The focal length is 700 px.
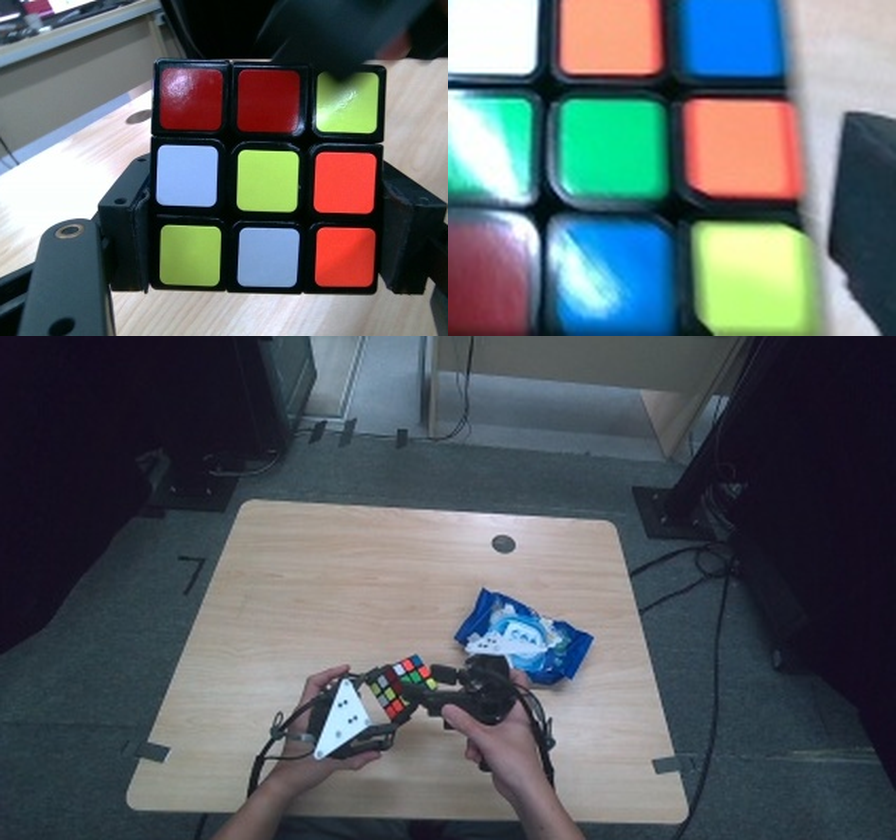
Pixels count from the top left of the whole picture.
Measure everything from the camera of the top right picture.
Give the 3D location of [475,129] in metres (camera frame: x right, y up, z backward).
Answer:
(-0.025, 0.005, -0.085)

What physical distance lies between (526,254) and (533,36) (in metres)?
0.029

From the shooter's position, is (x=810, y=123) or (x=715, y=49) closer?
(x=715, y=49)

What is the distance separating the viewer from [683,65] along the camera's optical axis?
3.59 inches

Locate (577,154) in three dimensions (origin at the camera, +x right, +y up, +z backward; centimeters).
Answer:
(-1.2, 0.2, -8.5)

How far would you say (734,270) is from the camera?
84mm

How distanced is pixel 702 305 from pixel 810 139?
0.586 ft

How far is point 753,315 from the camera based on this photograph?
8.3 centimetres

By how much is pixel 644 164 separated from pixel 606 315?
2.1 cm

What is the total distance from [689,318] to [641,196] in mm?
15

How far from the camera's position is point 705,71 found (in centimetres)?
9.1

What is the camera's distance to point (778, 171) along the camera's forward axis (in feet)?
0.289

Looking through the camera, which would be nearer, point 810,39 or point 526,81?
point 526,81

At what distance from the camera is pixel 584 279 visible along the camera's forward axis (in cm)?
9.0

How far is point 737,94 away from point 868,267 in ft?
0.090

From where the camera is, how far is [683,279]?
83 millimetres

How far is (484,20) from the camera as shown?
0.090 metres

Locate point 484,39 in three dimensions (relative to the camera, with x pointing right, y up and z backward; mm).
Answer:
(-25, 17, -89)

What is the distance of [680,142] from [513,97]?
0.072 ft

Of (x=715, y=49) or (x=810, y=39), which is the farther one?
(x=810, y=39)

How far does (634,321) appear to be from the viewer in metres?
0.090
